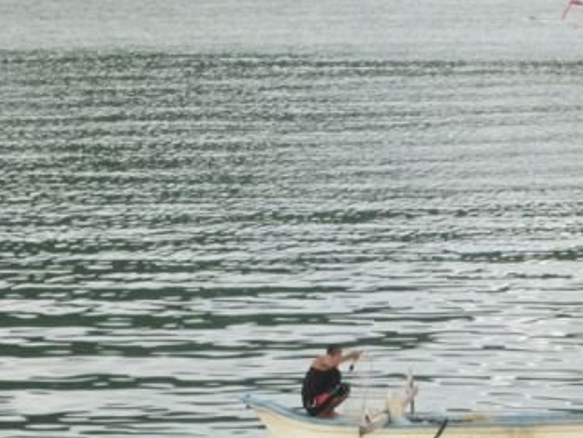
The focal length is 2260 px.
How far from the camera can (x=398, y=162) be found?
3038 inches

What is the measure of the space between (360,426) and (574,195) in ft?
95.5

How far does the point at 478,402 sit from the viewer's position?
159 ft

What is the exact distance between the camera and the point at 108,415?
158 feet

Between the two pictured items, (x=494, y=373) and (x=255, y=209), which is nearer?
(x=494, y=373)

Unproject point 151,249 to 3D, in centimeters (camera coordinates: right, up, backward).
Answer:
(-395, -87, -6394)

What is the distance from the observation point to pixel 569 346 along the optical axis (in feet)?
174

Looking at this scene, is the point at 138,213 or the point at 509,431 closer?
the point at 509,431

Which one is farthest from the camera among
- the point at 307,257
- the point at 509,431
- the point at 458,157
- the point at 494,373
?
the point at 458,157

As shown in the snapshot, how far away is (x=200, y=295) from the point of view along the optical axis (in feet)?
192

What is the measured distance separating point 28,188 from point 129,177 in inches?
141

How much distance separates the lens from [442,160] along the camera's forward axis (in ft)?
254

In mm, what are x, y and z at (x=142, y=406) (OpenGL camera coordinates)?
(-3201, -4024, -48710)

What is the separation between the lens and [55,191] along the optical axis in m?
72.7

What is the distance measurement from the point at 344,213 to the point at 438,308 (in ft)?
40.6

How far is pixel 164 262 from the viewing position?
62.4 meters

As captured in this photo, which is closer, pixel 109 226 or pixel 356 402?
pixel 356 402

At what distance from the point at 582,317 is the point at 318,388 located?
528 inches

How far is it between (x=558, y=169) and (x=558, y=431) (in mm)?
33396

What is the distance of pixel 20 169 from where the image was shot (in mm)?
76689

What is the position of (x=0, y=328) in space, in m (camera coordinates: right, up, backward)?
(-7.09, -2.66, -55.38)

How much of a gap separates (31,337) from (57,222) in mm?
13691

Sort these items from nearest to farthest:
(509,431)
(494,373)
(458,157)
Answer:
(509,431), (494,373), (458,157)
